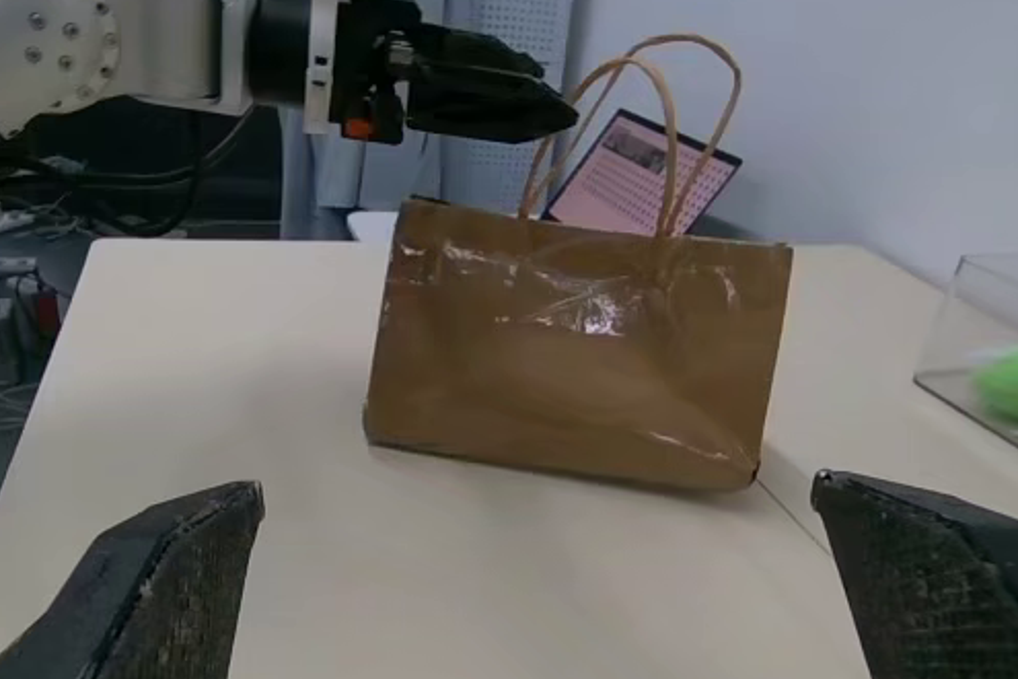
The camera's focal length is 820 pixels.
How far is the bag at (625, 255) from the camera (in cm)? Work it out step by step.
Physical size ~ 19.6 cm
Edges: (400, 219), (788, 281)
Apparent size = sqrt((788 - 400)**2 + (281 - 219)**2) = 393 px
Depth = focal length * physical size / apparent size = 820 * 19.6 / 393 = 40.9 cm
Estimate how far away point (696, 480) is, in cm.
40.5
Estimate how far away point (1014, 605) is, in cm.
6.6
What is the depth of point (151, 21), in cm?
32.3
